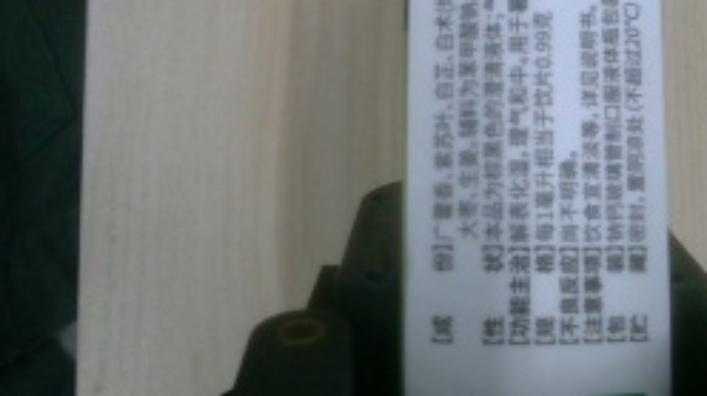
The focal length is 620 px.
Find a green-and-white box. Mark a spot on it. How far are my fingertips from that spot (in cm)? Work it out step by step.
Where the fingertips would meet: at (486, 223), depth ≈ 11.2 cm
Green-and-white box: at (534, 132), depth ≈ 6.8 cm
Forward = object depth − fingertip depth = 6.8 − 11.2 = -4.4 cm
Right of the fingertips ≈ 0.2 cm
Down from the fingertips ≈ -1.3 cm
Distance = √(forward² + right² + down²) = √((-4.4)² + 0.2² + (-1.3)²) = 4.6 cm
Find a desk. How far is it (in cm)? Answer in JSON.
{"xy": [249, 61], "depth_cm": 15.8}
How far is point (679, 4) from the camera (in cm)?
16.7
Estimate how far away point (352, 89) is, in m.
0.160
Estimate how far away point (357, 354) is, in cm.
7.8
